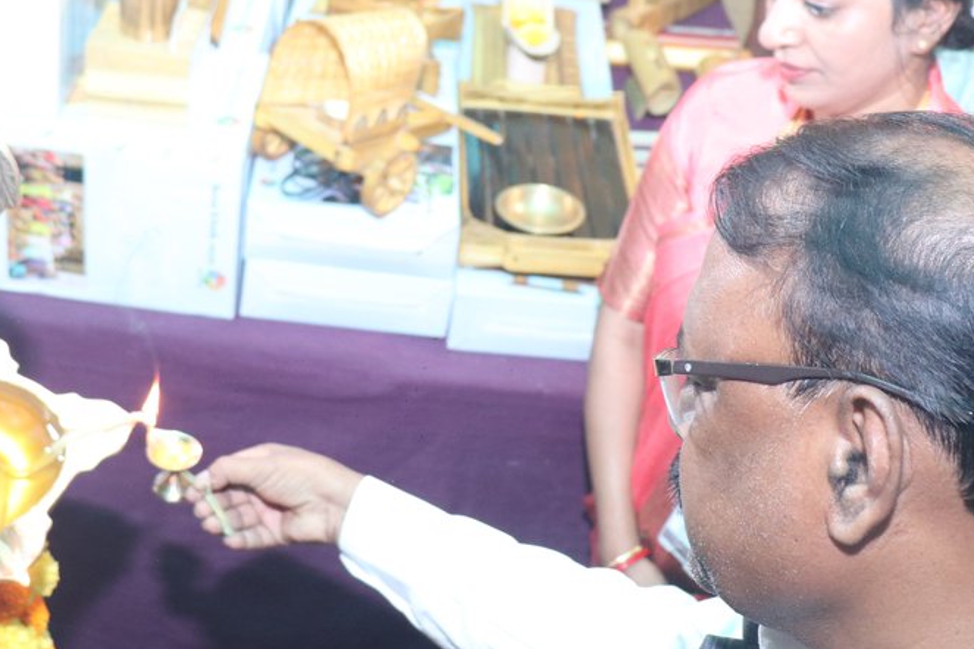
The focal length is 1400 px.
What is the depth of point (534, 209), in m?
2.551
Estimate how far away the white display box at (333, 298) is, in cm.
243.6
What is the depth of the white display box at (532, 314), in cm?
242.4
